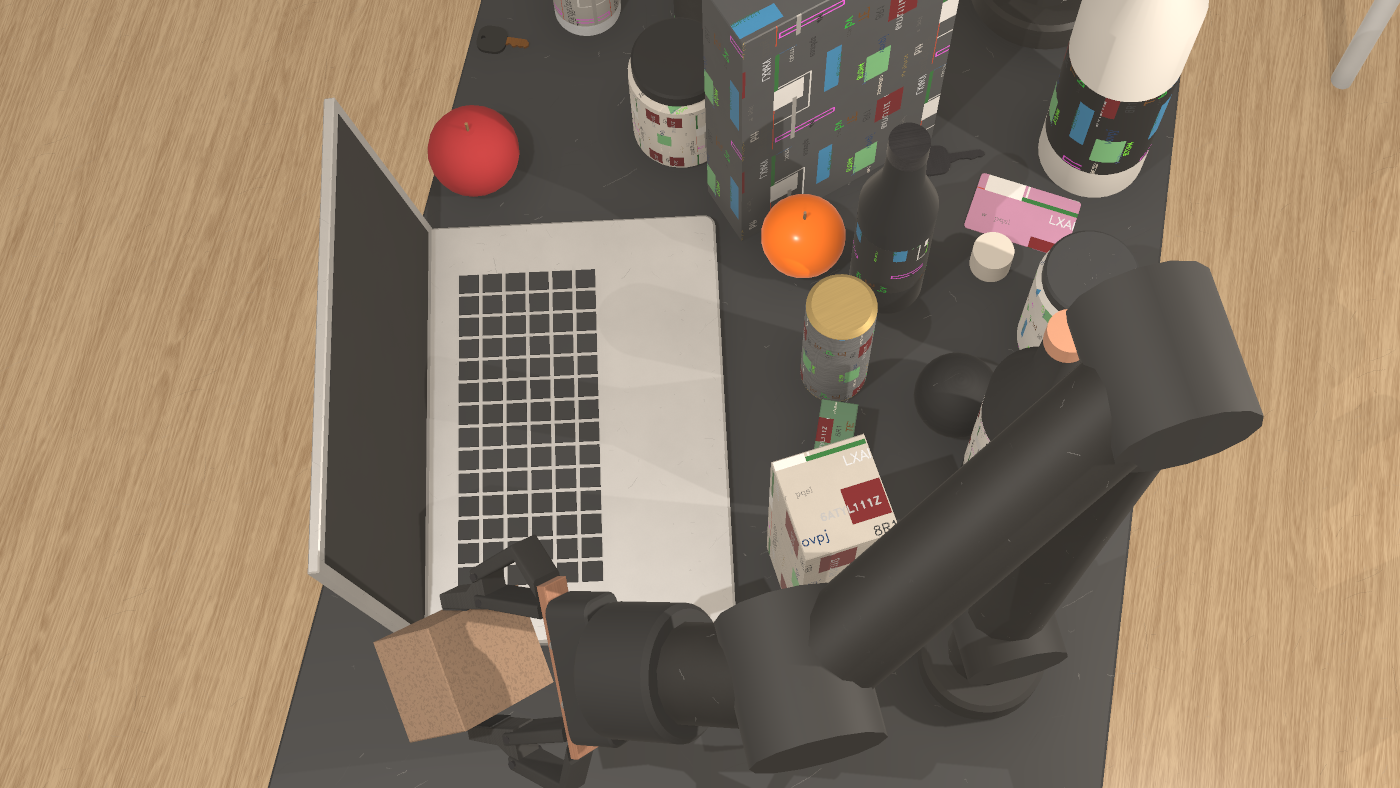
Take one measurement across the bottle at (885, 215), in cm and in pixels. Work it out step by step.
True size ~ 5.9 cm
Endpoints: (857, 212), (935, 223)
Size in pixels = sqrt((935 - 857)**2 + (223 - 212)**2) = 79 px
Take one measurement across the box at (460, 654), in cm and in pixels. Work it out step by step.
True size ~ 6.5 cm
Endpoints: (444, 610), (484, 719)
Size in pixels = sqrt((484 - 444)**2 + (719 - 610)**2) = 116 px
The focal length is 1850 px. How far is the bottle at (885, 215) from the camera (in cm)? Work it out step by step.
Depth = focal length * true size / size in pixels = 1850 * 5.9 / 79 = 138.2 cm
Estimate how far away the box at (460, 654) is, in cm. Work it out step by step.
Depth = focal length * true size / size in pixels = 1850 * 6.5 / 116 = 103.7 cm
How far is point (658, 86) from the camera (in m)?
1.457
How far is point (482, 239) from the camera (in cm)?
152.4
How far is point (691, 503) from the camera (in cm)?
143.7
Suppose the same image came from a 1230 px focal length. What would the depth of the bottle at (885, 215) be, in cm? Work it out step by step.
Depth = focal length * true size / size in pixels = 1230 * 5.9 / 79 = 91.9 cm
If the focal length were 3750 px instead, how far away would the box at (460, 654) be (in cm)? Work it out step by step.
Depth = focal length * true size / size in pixels = 3750 * 6.5 / 116 = 210.1 cm
